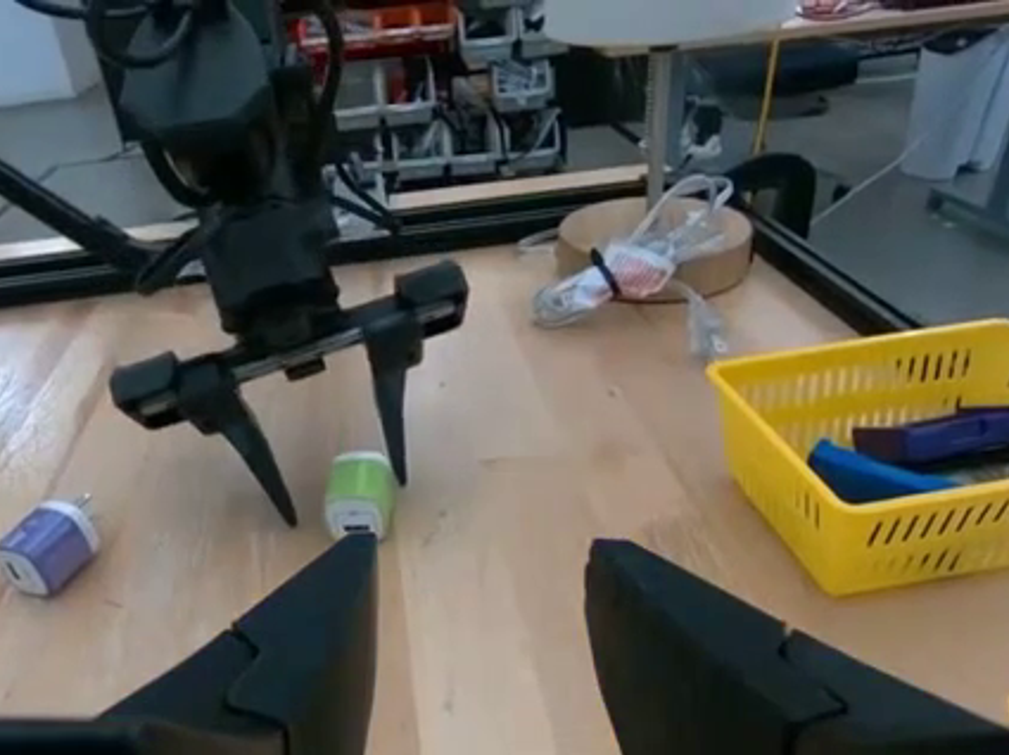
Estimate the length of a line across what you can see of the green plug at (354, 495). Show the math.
True size ~ 3.3 cm
Edges: (326, 495), (395, 495)
Apparent size = 395 - 326 = 69 px
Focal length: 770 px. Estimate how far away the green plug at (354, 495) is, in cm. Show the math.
Distance from the camera = focal length * true size / apparent size = 770 * 3.3 / 69 = 36.8 cm
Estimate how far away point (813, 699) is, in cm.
6.1
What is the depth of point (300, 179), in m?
0.37
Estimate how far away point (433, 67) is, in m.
2.15
